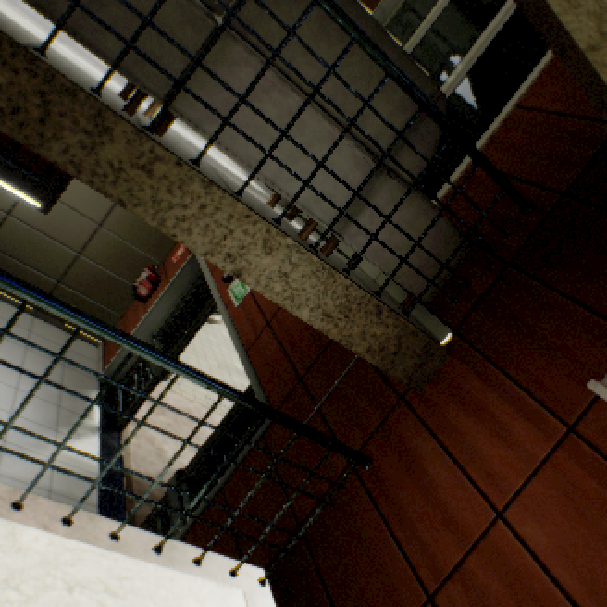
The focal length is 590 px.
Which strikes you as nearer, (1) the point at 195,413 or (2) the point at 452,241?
(2) the point at 452,241

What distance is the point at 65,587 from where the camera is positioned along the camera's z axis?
8.79 feet

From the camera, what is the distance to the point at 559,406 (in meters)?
2.64

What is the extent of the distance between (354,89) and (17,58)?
151 cm

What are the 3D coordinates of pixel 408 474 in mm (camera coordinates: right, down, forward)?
(572, 908, 3162)

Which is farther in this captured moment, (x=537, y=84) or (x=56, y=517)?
(x=537, y=84)

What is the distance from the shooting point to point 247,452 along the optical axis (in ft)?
14.7

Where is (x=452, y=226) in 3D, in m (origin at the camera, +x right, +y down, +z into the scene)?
(0.89, -0.46, 3.43)

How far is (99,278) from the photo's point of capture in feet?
28.9

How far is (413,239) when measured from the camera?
3.29 metres

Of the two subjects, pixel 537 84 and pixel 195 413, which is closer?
pixel 537 84

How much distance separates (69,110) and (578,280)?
8.00ft

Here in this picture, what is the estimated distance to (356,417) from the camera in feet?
12.2

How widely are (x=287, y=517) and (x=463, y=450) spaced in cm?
136

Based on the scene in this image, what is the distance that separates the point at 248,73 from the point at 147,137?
0.65m

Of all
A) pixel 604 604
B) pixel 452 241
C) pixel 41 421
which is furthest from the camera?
pixel 41 421

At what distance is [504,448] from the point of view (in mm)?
2765

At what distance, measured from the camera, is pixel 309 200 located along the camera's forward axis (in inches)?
123

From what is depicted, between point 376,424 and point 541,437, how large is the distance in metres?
1.12

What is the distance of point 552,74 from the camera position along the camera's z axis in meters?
3.89

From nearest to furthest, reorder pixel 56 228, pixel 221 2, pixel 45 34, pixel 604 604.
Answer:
pixel 604 604
pixel 221 2
pixel 45 34
pixel 56 228

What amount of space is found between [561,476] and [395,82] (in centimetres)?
201

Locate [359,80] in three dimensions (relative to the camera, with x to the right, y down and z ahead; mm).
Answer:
(297, -1137, 2952)
